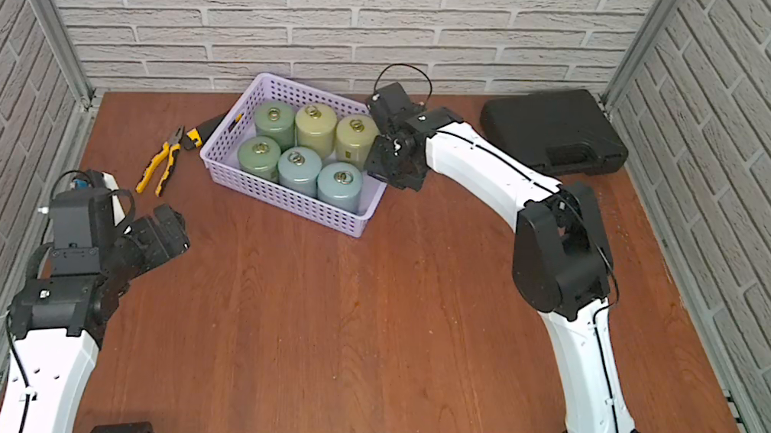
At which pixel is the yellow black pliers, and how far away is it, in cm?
(181, 140), 112.8 cm
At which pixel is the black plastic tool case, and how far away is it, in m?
(565, 133), 1.089 m
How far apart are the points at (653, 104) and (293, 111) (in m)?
0.735
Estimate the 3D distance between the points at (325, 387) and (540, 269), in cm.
41.7
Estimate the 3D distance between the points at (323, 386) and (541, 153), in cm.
58.5
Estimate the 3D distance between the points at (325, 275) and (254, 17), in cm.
52.6
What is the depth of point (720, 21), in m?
0.937
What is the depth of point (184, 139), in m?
1.128
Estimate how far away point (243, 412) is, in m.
0.824
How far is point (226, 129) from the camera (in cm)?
107.3
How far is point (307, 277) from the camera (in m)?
0.958
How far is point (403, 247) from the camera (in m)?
1.001
